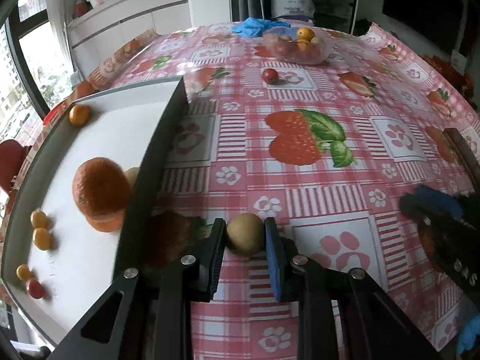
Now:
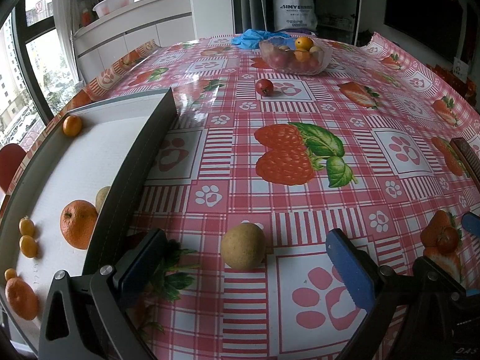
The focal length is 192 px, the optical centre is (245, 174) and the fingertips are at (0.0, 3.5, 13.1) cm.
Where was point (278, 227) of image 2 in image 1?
[292, 201]
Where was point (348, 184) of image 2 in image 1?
[350, 165]
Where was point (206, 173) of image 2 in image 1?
[224, 155]
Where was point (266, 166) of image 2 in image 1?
[277, 149]
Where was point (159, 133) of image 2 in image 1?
[175, 119]
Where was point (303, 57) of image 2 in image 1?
[306, 48]
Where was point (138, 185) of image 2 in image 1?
[159, 168]
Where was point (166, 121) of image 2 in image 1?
[180, 107]
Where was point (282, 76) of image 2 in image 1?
[285, 65]
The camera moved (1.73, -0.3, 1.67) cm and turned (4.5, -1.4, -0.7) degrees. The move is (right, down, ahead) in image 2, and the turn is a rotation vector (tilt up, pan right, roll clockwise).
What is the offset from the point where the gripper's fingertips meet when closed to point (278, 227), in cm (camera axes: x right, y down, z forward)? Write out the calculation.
Same point in image 1: (292, 201)
Lens distortion: small
Without the rotation = (292, 201) rotated by (-4.5, 1.4, 0.7) degrees = (297, 217)
Disparity in x = 297 - 278 = 19 px
Pixels from centre = 297 - 245 = 52 px
Depth = (focal length · move right - pixels from centre · move ahead) / disparity = (192 · 1.73 - 52 · 1.67) / 19 = (332.16 - 86.84) / 19 = 245.32 / 19 = 12.9 cm
Right of the camera ≈ 2.3 cm
Down from the camera ≈ 3.7 cm
Offset = (right, down, depth) - fingertips = (2.3, 3.7, 12.9) - (0.0, 3.5, 13.1) = (2.3, 0.2, -0.2) cm
Between the fingers? maybe
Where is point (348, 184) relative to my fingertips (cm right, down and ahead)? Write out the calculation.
Same point in image 1: (350, 165)
Lens distortion: too large to triangulate
Depth ≈ 13.9 cm
Right of the camera ≈ 8.4 cm
Down from the camera ≈ 0.8 cm
Offset = (right, down, depth) - fingertips = (8.4, 0.8, 13.9) - (0.0, 3.5, 13.1) = (8.4, -2.7, 0.8) cm
Between the fingers? no
